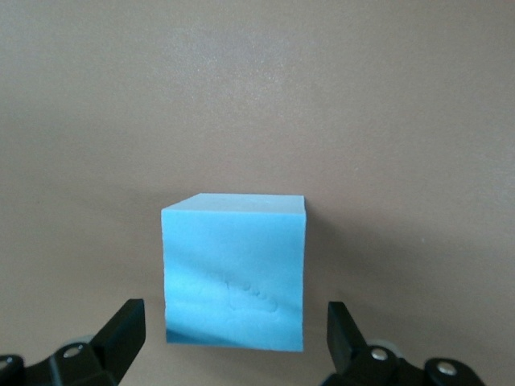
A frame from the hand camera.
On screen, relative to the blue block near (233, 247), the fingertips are lower.
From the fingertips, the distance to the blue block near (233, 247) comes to 6 cm.
